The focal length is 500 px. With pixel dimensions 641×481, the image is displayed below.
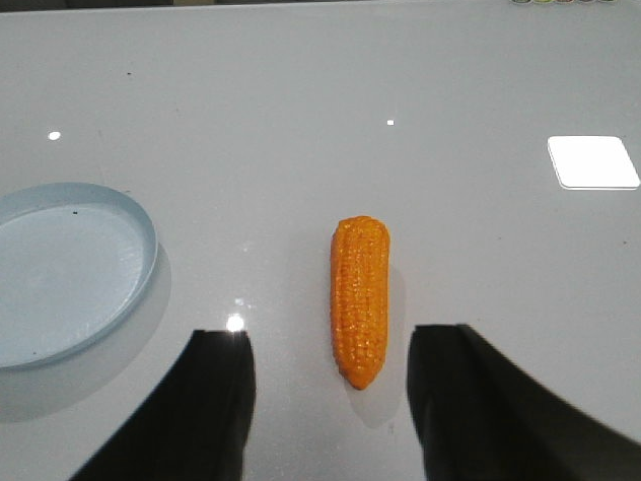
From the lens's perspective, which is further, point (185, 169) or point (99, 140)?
point (99, 140)

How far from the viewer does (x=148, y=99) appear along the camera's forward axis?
0.581m

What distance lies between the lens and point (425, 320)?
0.378 m

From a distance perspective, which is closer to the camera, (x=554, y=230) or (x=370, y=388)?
(x=370, y=388)

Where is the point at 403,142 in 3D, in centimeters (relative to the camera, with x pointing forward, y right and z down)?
(50.9, 8.5, -10.0)

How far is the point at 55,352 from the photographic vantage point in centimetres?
36.0

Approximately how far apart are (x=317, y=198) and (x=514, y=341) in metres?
0.207

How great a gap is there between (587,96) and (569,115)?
0.041 meters

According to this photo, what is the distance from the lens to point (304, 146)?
513 mm

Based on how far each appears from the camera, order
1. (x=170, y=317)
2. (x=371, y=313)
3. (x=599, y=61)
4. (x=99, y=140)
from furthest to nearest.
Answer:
(x=599, y=61), (x=99, y=140), (x=170, y=317), (x=371, y=313)

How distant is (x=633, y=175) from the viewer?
46.2cm

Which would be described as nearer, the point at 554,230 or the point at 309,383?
the point at 309,383

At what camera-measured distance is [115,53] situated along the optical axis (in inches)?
25.73

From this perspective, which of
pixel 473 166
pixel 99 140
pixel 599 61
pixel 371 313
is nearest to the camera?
pixel 371 313

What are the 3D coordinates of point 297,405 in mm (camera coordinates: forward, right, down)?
(342, -15, 111)

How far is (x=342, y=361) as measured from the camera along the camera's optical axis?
33.4cm

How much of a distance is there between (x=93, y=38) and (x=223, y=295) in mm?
487

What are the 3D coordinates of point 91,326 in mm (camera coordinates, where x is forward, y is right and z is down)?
(386, -175, 65)

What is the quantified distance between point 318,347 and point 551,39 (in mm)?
505

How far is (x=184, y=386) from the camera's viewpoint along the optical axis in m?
0.093

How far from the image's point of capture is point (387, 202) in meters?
0.457

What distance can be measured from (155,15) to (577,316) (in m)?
0.665

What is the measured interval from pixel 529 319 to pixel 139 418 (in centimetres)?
34.4
